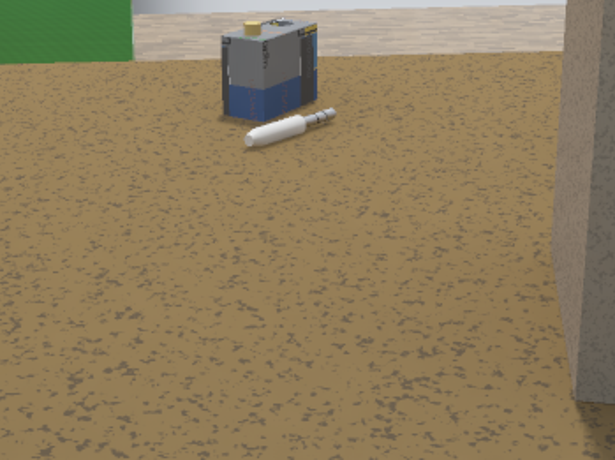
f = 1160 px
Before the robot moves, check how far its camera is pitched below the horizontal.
roughly 22 deg
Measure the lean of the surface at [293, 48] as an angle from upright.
roughly 0 deg
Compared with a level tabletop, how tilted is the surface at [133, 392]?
roughly 0 deg
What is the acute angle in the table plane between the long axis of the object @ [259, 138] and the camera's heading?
roughly 42 deg
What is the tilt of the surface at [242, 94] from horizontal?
roughly 90 deg
